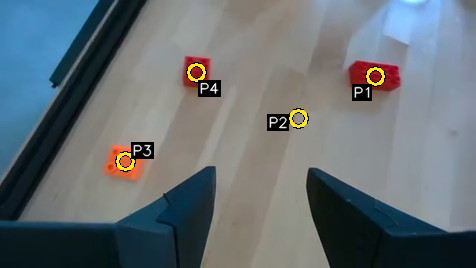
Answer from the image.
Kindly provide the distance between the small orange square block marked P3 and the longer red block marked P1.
338 mm.

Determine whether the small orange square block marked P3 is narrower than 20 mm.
No.

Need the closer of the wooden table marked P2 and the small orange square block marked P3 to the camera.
The small orange square block.

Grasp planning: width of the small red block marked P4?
32 mm.

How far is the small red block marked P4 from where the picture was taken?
295 mm.

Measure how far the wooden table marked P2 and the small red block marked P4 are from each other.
143 mm.

